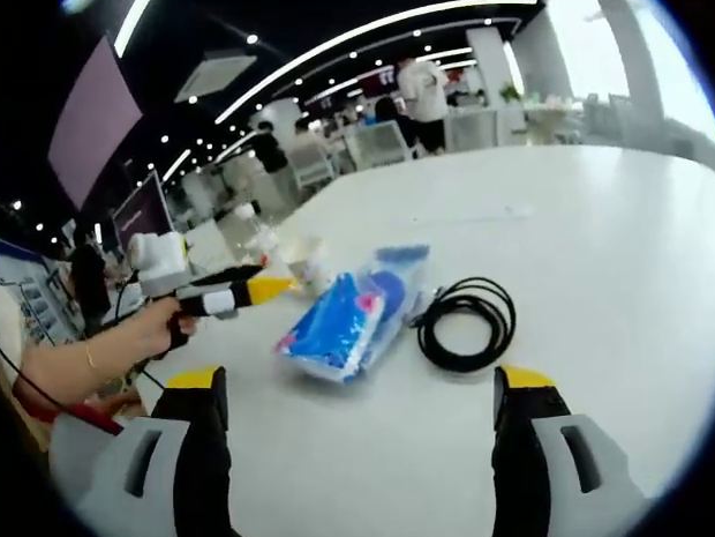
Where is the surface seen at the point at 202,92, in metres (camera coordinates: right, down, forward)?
(-2.166, -2.424, 2.223)

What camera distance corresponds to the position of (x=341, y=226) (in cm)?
60.3

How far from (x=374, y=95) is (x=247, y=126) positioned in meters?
3.371

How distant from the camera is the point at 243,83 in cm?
307.9

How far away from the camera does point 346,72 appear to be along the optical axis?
4.372m

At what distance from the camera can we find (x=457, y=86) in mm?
4019

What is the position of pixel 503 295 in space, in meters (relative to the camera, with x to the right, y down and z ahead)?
(0.176, 0.033, 0.258)

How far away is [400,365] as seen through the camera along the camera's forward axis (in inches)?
9.49

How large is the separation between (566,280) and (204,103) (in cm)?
501.7

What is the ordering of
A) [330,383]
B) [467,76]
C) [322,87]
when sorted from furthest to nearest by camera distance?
1. [322,87]
2. [467,76]
3. [330,383]

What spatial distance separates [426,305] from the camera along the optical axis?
28.8 centimetres

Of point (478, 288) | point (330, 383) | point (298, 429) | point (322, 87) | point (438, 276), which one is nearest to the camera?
point (298, 429)

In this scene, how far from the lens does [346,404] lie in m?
0.223

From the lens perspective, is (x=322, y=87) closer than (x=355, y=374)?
No

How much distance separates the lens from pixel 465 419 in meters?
0.167

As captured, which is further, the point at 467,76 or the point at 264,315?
the point at 467,76

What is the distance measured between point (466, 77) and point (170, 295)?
6114mm

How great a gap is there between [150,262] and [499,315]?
0.382 metres

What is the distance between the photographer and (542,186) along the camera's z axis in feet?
1.376

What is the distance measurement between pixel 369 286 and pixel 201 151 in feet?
18.845

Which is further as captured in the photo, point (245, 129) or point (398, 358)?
point (245, 129)

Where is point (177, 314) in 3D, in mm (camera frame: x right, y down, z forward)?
(-212, 56, 227)

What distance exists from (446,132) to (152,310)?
1529 millimetres
